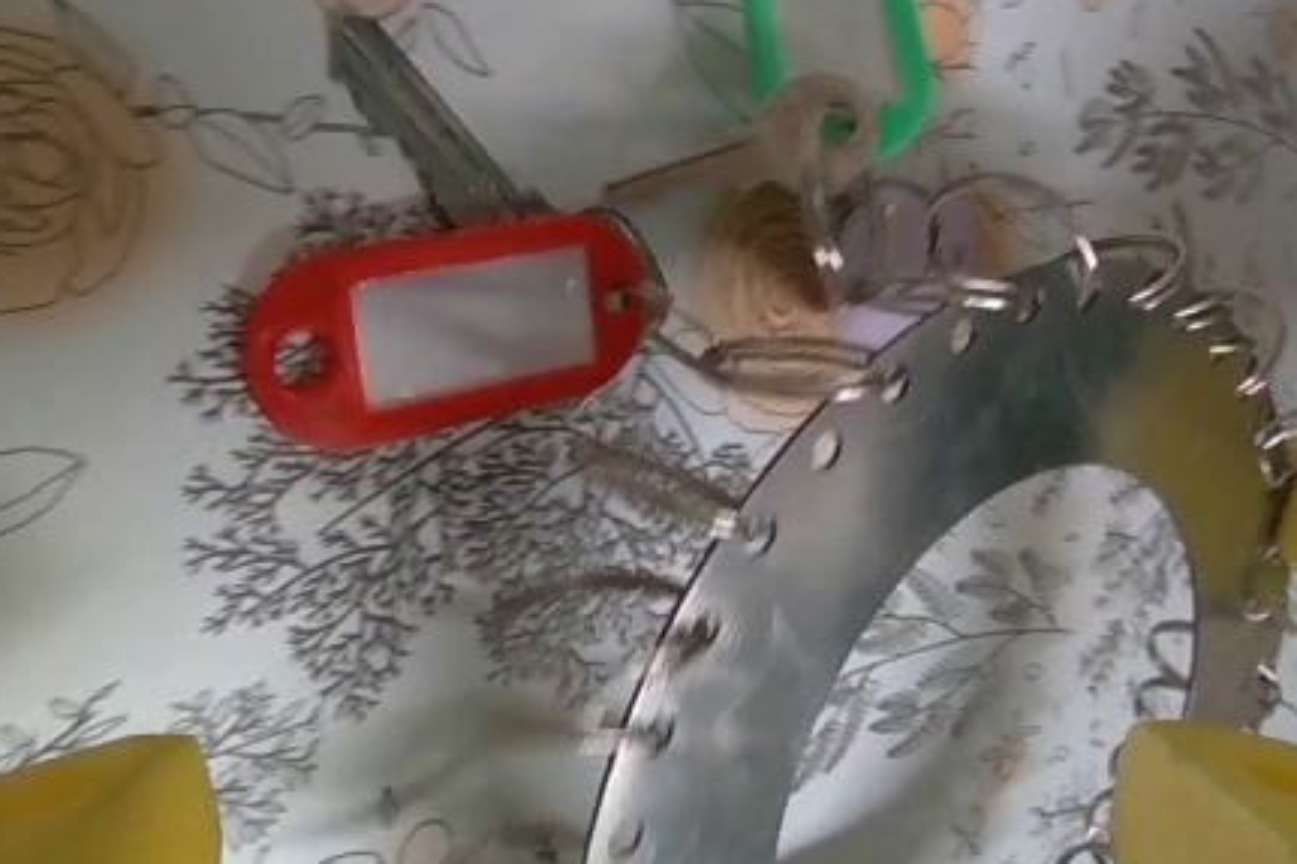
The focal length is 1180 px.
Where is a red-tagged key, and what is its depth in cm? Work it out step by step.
Pixel: (386, 341)
Edge pixels: (431, 236), (462, 423)
Apparent size = sqrt((462 - 431)**2 + (423 - 236)**2) = 190 px
Real size ~ 2.1 cm
Distance from the camera = focal length * real size / apparent size = 1180 * 2.1 / 190 = 13.0 cm
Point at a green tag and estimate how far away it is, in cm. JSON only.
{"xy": [829, 4], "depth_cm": 16.5}
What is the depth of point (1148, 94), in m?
0.239
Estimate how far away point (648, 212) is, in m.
0.155
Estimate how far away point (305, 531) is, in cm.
12.7
